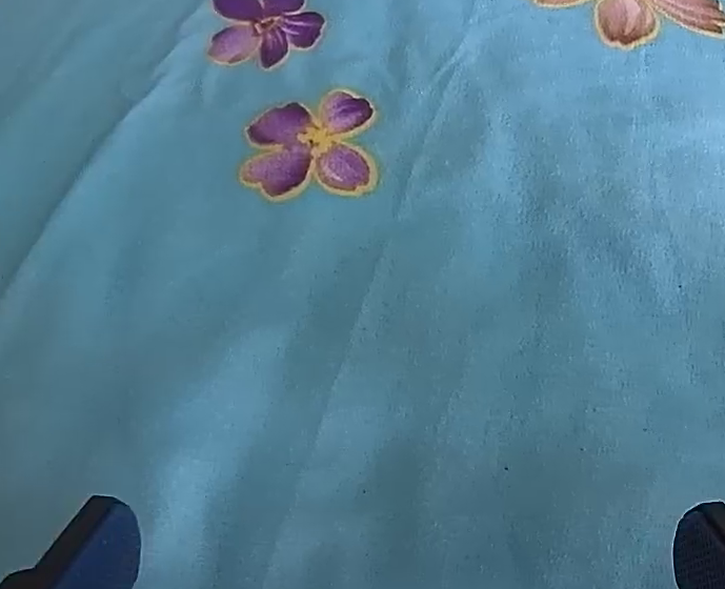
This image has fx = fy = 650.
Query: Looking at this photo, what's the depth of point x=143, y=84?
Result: About 0.204 m.
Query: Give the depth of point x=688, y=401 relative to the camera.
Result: About 0.141 m.
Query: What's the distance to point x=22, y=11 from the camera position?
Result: About 0.240 m.
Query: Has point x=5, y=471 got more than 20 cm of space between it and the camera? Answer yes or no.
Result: No.
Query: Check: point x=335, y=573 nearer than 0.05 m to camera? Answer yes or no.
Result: No.
